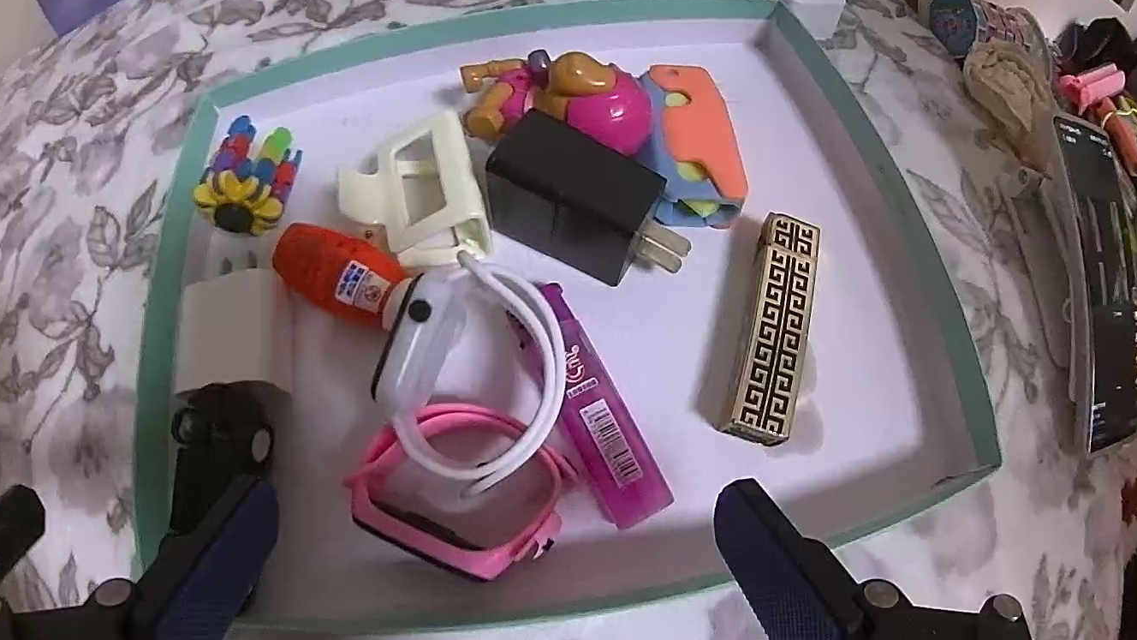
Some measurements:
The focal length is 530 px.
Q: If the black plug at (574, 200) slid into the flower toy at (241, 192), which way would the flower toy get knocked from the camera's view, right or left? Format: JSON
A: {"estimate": "left"}
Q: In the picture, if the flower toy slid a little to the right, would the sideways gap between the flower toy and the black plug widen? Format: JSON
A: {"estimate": "no"}
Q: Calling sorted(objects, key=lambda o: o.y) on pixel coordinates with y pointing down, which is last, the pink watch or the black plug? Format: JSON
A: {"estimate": "the pink watch"}
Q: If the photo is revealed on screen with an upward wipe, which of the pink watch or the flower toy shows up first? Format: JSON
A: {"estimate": "the pink watch"}
